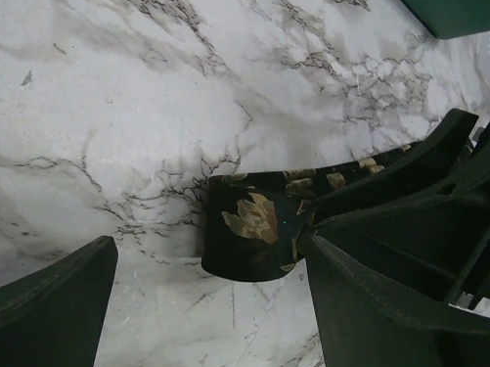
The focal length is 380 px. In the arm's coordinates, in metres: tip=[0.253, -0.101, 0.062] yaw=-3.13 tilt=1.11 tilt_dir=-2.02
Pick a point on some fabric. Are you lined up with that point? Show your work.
Fabric: pixel (260, 211)
Where the gripper would land, going straight down: (143, 239)
Gap right in the picture: about 0.037 m
Gap up in the picture: about 0.014 m
Picture right, in the arm's axes = (cos(yaw), sin(yaw)) = (cos(-3.13), sin(-3.13)) = (-1.000, -0.012)
Picture up, in the arm's axes = (-sin(yaw), cos(yaw)) = (0.012, -1.000)
Move = gap right * picture right + gap up * picture up = 0.037 * (-1.000, -0.012) + 0.014 * (0.012, -1.000) = (-0.037, -0.014) m
New position = tip + move = (0.253, -0.101) + (-0.037, -0.014) = (0.216, -0.115) m
Length of the move = sqrt((-0.037)^2 + (-0.014)^2) = 0.040 m
Lined up (within 0.02 m)? 0.040 >= 0.02, so no
